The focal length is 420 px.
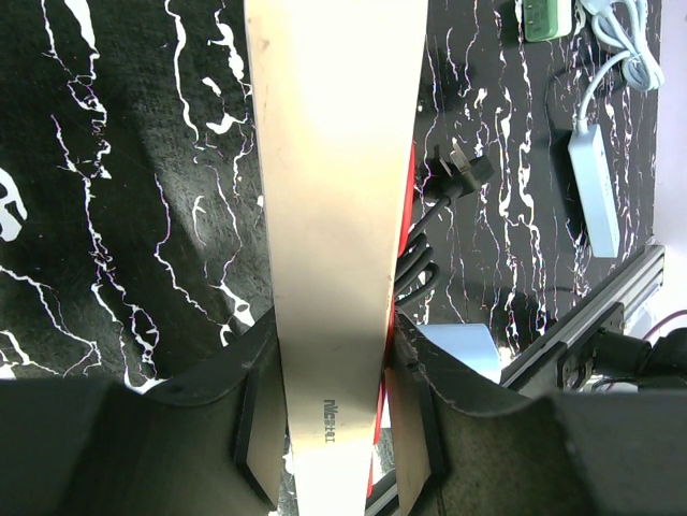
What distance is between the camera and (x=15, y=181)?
0.180m

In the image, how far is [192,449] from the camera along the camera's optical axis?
5.2 centimetres

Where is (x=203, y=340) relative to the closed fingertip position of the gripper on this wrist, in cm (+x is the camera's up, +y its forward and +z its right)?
(-2.6, 9.3, -8.0)

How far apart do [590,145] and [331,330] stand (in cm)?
46.1

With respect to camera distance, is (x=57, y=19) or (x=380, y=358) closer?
(x=380, y=358)

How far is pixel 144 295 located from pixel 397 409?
0.163 metres

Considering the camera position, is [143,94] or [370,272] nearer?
[370,272]

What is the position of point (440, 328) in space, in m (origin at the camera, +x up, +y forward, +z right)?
(-0.026, 0.165, 0.038)

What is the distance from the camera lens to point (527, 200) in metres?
0.444

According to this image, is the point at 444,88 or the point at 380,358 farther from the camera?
the point at 444,88

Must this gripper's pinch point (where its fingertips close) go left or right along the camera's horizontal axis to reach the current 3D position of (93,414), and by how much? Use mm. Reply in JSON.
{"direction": "left", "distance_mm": 19}

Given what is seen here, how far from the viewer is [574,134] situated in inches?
18.45

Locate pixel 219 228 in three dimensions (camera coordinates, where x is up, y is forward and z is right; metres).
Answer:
(0.019, 0.240, -0.072)

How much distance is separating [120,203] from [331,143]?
170 millimetres

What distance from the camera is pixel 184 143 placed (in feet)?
0.727

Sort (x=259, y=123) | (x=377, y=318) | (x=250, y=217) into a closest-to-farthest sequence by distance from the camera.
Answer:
(x=259, y=123)
(x=377, y=318)
(x=250, y=217)

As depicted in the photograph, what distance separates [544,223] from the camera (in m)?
0.474

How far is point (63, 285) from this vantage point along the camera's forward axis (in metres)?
0.196

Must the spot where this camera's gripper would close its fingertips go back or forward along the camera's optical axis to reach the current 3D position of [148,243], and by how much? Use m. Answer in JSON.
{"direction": "forward", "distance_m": 0.068}

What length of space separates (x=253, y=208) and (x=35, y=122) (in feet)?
0.363

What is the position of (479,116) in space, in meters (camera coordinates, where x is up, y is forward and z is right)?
(0.130, 0.374, 0.120)

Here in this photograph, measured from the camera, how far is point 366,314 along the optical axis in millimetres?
103

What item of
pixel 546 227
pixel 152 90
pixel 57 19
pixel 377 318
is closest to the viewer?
pixel 377 318

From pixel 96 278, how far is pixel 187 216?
0.179 feet

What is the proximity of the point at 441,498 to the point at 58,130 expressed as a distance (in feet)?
0.695

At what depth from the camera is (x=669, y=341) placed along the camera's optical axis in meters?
0.516

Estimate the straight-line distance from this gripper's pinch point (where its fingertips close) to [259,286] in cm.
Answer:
12.3
